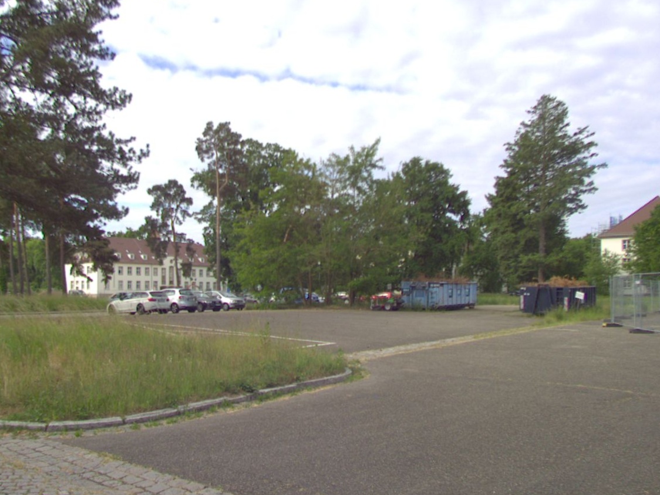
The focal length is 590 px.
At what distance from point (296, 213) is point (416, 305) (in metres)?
9.83

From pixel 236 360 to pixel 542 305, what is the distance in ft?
85.1

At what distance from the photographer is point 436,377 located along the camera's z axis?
1013 cm

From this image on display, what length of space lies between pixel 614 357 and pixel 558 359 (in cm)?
130

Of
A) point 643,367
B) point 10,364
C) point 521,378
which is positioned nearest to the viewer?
point 10,364

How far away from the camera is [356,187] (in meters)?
36.8

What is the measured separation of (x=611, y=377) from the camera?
34.3 ft

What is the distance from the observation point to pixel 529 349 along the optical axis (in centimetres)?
1529

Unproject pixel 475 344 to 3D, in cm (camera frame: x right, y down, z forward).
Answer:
(387, 256, 1630)

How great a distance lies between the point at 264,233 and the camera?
39.7 m

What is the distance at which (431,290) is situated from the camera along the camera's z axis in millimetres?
36007

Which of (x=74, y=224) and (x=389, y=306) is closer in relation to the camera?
(x=74, y=224)

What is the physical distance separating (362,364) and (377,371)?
2.86 feet

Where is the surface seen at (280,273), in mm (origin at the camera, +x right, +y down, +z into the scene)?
(-3162, 1584, 36795)

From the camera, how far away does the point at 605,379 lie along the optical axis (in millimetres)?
10364

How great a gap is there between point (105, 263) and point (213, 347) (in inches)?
1768

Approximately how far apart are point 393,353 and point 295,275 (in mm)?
21931

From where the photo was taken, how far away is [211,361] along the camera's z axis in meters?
9.47

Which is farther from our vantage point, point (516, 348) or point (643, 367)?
point (516, 348)

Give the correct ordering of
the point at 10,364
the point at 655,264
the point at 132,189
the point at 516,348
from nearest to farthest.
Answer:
the point at 10,364
the point at 516,348
the point at 132,189
the point at 655,264

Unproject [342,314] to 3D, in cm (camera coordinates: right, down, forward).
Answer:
(58, 338, 3051)

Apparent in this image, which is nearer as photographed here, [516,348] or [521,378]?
[521,378]

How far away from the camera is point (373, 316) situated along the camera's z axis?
2931 centimetres
